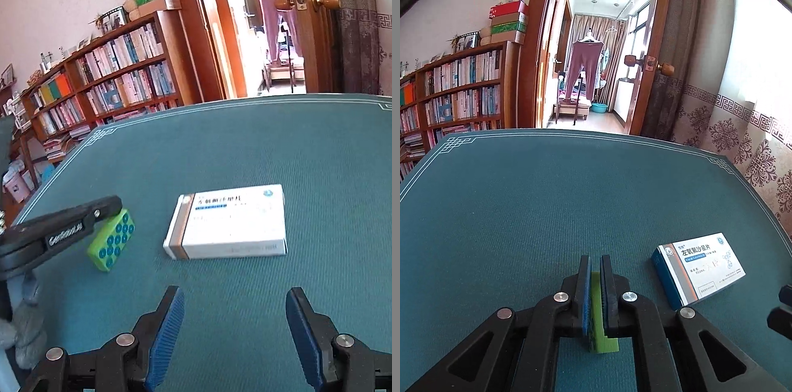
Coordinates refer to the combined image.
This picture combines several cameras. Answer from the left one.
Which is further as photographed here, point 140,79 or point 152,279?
point 140,79

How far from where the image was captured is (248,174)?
0.909 ft

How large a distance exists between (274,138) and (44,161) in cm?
257.1

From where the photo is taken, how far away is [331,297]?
0.475ft

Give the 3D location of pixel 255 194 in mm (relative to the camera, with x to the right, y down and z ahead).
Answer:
(53, -1, 216)

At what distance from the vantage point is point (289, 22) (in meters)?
1.96

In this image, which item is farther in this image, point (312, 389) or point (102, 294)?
point (102, 294)

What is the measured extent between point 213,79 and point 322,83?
36.06 inches

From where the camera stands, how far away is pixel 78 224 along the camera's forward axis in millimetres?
186

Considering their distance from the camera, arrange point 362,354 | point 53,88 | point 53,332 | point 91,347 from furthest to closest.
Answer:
point 53,88 > point 53,332 > point 91,347 > point 362,354

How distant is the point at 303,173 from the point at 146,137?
0.979ft

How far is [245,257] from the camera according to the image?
0.643 ft

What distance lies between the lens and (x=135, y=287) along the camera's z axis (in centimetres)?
20.8

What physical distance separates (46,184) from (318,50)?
756mm

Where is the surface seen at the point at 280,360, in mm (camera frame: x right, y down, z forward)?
(50, 103, 125)

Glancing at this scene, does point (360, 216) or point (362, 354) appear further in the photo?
point (360, 216)

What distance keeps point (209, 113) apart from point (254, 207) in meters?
0.29

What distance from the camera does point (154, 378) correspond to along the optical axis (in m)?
0.06

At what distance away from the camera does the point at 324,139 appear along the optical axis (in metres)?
0.29

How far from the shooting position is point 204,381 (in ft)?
0.43

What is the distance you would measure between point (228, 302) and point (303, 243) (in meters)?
0.08

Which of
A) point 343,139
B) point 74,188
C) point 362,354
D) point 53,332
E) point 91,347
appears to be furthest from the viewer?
point 74,188

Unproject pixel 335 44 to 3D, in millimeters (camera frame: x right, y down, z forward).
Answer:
(480, -592, 696)
